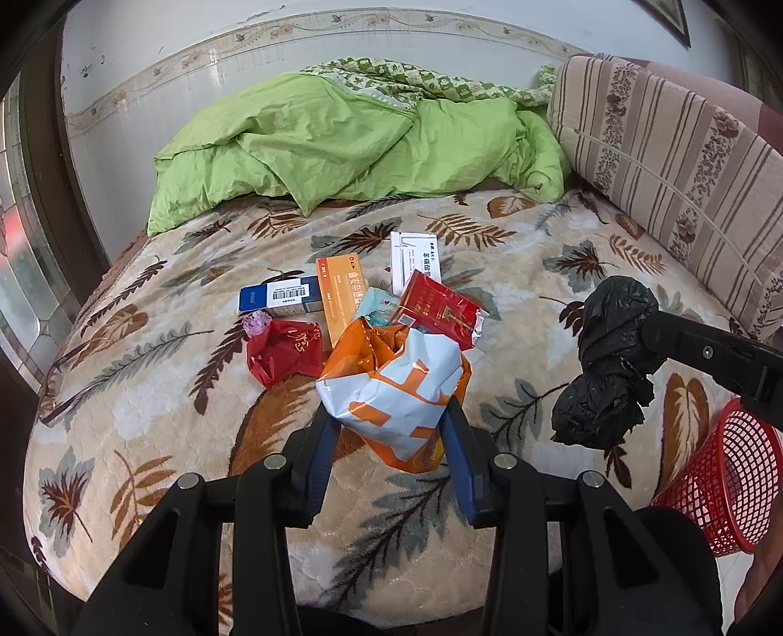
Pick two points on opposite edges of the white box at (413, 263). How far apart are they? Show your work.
Real size ≈ 5.2 cm
Edge pixels: (390, 264), (439, 262)
Size in the image = √((439 − 390)² + (264 − 262)²) = 49 px
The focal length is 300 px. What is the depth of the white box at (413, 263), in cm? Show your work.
Depth = focal length × real size ÷ size in the image = 300 × 5.2 ÷ 49 = 31.8 cm
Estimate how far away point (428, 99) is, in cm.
67.7
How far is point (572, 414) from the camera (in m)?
0.119
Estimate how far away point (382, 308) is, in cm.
27.2
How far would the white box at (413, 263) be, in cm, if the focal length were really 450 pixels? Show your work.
Depth = focal length × real size ÷ size in the image = 450 × 5.2 ÷ 49 = 47.8 cm
